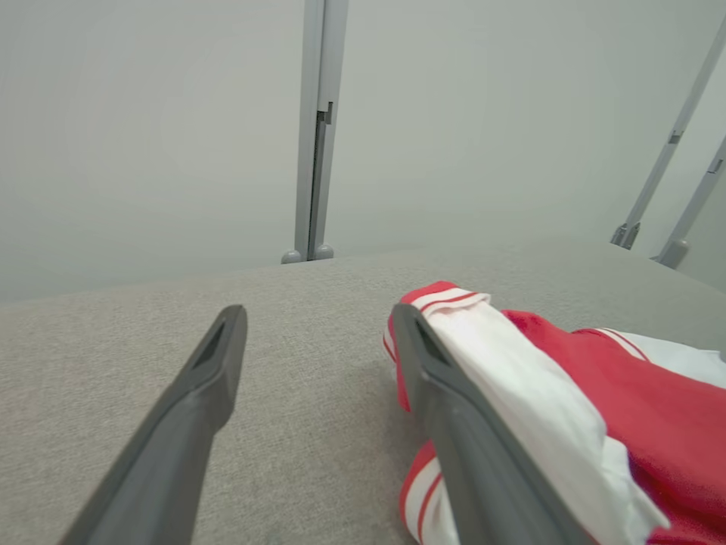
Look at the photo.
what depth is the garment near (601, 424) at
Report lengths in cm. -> approximately 13.4cm
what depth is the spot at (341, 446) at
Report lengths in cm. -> approximately 21.0cm
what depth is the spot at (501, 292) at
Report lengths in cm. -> approximately 40.0cm
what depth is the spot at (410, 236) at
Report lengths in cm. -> approximately 82.5cm
